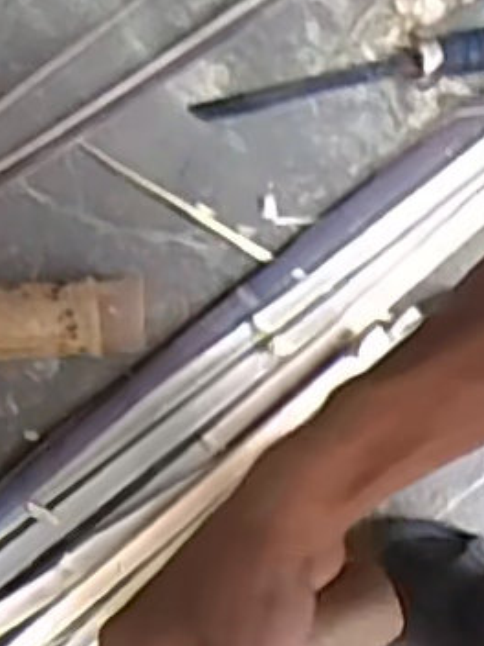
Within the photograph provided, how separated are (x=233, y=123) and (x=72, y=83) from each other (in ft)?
0.596

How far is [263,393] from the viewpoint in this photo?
111.2 cm

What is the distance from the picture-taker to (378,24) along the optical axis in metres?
1.351

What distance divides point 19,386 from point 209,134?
359 millimetres

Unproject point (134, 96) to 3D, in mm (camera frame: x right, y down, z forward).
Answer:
(-118, -241, 1241)

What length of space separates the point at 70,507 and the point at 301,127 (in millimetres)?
507

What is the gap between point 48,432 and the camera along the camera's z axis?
1.089m

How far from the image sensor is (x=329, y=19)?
1353mm

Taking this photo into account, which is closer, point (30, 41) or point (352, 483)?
point (352, 483)

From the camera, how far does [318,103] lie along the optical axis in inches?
50.93

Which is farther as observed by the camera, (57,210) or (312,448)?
(57,210)

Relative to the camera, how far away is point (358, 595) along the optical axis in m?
0.378

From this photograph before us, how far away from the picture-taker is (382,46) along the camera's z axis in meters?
1.330

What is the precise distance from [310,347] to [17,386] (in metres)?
0.300

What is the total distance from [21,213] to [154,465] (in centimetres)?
31.1

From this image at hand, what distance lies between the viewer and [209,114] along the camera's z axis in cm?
126.7

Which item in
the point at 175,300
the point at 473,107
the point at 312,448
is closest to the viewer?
the point at 312,448

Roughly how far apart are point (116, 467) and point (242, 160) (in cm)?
37.8

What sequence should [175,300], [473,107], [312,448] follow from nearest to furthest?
1. [312,448]
2. [175,300]
3. [473,107]

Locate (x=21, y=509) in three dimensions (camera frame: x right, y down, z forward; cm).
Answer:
(-21.4, 17.9, 104.4)

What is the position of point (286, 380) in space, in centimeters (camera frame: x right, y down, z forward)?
(4.5, 5.9, 112.5)

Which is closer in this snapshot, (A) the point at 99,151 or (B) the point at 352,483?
(B) the point at 352,483

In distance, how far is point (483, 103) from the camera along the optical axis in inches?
51.45
